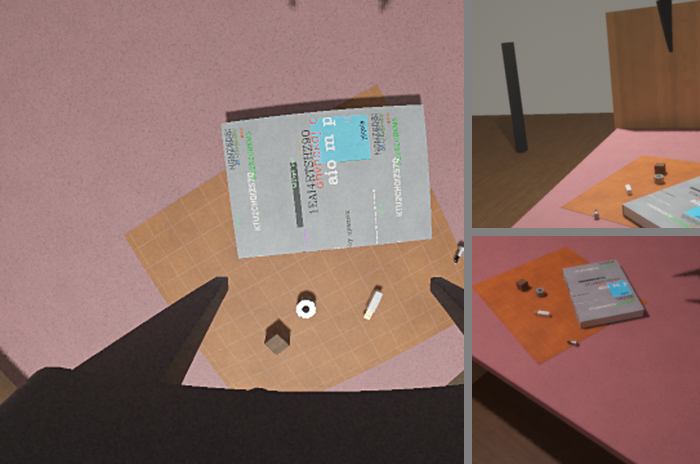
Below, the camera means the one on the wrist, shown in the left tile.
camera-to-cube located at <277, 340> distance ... 48.3 cm
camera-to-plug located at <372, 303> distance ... 46.0 cm
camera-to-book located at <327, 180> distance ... 42.7 cm
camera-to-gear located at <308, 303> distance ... 47.2 cm
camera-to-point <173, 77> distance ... 46.0 cm
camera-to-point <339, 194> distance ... 42.8 cm
